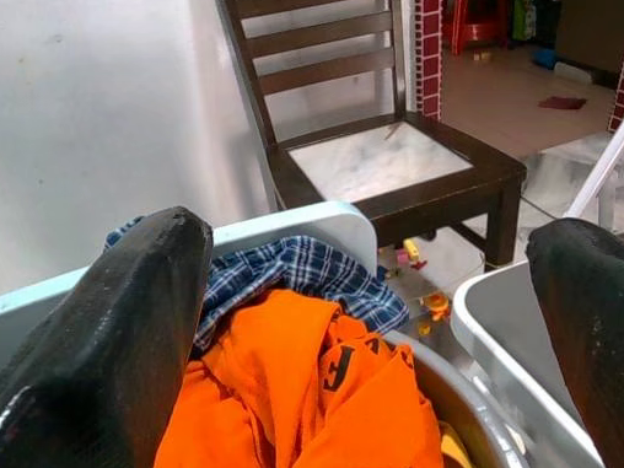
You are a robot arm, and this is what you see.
Which is farther from the spot the photo was taken from, the surface at (x=54, y=338) or the surface at (x=286, y=317)?
The surface at (x=286, y=317).
Tell me if the surface at (x=574, y=215) is beyond 400 millimetres from the camera.
Yes.
Find the depth of the surface at (x=237, y=118).
1108 millimetres.
what depth is the surface at (x=90, y=22) at
928 millimetres.
Need depth of the surface at (x=52, y=284) from the camera.
394 millimetres.
